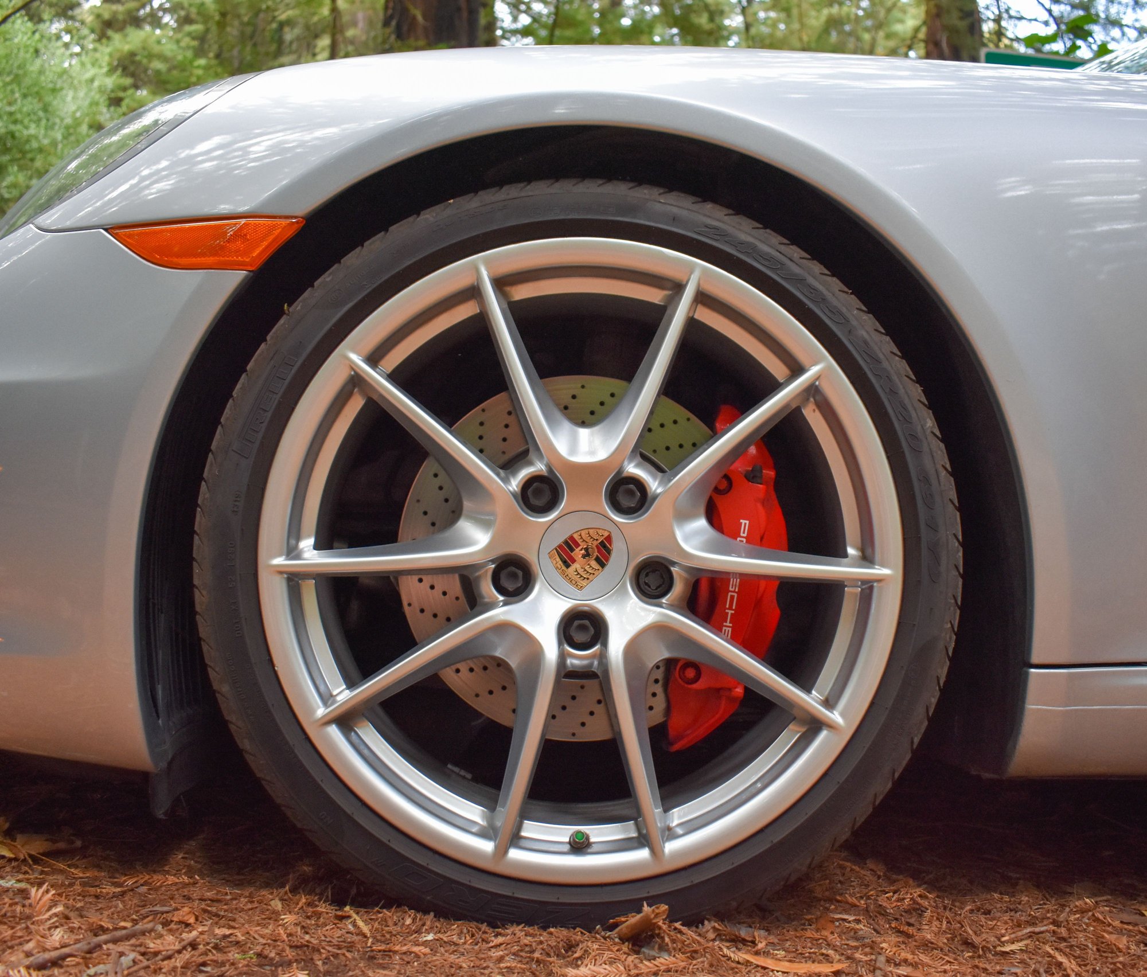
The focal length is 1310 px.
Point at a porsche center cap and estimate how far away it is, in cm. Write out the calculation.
Position in the image: (582, 555)
Edges: (541, 567), (624, 543)
Size in pixels = sqrt((624 - 541)^2 + (567 - 543)^2) = 86 px
Real size ≈ 7.4 cm
Distance from the camera = focal length * real size / size in pixels = 1310 * 7.4 / 86 = 112.7 cm
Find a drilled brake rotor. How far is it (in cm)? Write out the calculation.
Position in the image: (446, 589)
Edges: (494, 716), (563, 376)
Size in pixels = sqrt((563 - 494)^2 + (716 - 376)^2) = 347 px
Real size ≈ 33.5 cm
Distance from the camera = focal length * real size / size in pixels = 1310 * 33.5 / 347 = 126.5 cm
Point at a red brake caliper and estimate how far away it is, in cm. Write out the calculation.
Position in the image: (730, 594)
Edges: (689, 745), (761, 446)
Size in pixels = sqrt((761 - 689)^2 + (745 - 446)^2) = 308 px
Real size ≈ 28.7 cm
Distance from the camera = focal length * real size / size in pixels = 1310 * 28.7 / 308 = 122.1 cm
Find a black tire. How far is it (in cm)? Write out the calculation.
Position in the image: (269, 421)
Edges: (195, 575), (958, 530)
Size in pixels = sqrt((958 - 195)^2 + (575 - 530)^2) = 764 px
Real size ≈ 65.6 cm
Distance from the camera = focal length * real size / size in pixels = 1310 * 65.6 / 764 = 112.5 cm
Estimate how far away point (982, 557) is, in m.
1.179
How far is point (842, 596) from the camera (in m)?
1.151
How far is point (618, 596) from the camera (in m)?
1.129
